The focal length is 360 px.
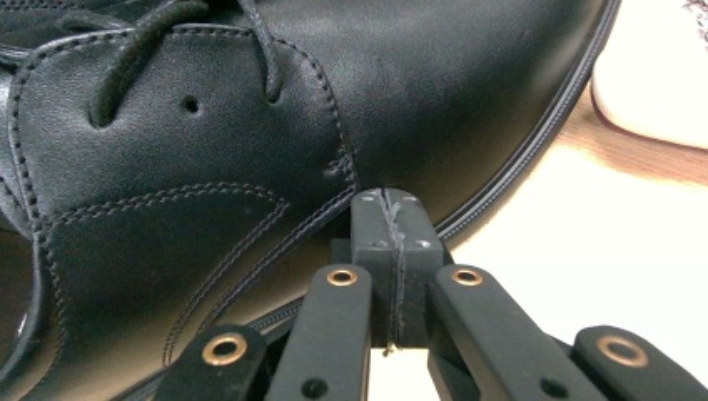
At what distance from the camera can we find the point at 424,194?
109 mm

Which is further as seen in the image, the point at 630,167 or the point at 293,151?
the point at 630,167

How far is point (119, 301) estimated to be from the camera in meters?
0.082

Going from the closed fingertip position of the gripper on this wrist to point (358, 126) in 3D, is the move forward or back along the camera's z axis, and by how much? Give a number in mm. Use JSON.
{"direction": "back", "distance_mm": 19}

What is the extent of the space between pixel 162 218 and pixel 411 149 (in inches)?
2.52

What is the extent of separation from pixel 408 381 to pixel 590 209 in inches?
3.40

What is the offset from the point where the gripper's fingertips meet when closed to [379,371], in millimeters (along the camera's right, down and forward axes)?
(0, 51, 10)

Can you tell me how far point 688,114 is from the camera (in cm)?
10.0

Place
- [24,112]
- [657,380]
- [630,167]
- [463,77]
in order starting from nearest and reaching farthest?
1. [657,380]
2. [24,112]
3. [463,77]
4. [630,167]

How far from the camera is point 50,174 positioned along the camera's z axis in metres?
0.074

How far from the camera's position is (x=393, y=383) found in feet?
0.400

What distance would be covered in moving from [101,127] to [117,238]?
0.078 feet

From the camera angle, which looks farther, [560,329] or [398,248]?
[560,329]

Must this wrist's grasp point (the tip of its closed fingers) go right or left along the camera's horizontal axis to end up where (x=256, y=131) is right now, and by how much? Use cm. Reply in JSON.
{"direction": "left", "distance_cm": 3.2}

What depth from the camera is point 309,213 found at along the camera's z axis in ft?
0.311

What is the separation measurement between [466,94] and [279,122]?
0.210 ft

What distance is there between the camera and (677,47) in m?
0.103

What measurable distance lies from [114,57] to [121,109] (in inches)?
0.41

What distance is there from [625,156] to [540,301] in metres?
0.061

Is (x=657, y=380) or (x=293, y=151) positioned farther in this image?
(x=293, y=151)

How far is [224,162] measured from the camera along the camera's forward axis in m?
0.084

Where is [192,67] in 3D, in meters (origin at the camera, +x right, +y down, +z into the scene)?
(-0.036, -0.030, 0.082)

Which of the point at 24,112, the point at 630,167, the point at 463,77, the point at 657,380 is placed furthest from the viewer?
the point at 630,167

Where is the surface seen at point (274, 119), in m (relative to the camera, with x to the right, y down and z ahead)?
(-0.019, -0.019, 0.087)

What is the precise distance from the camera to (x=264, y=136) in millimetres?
86

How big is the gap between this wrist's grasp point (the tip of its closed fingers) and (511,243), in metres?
0.052

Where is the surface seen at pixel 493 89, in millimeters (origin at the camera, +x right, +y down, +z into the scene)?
(48, -38, 123)
